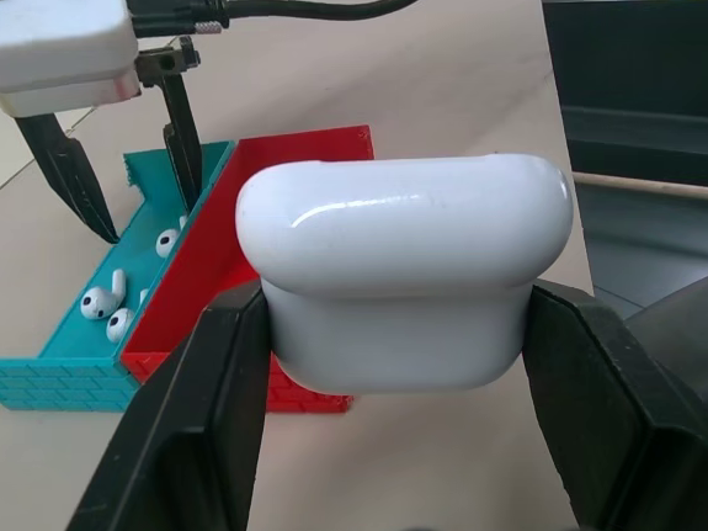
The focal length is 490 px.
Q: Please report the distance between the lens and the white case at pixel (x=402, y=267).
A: 7.3 centimeters.
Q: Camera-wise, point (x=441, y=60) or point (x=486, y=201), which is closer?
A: Point (x=486, y=201).
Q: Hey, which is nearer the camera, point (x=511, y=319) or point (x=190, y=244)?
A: Point (x=511, y=319).
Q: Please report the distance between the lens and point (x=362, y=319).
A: 8.5 centimeters.
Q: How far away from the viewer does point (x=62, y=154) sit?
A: 19.6 centimeters.
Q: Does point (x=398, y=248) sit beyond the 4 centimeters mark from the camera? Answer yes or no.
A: Yes.
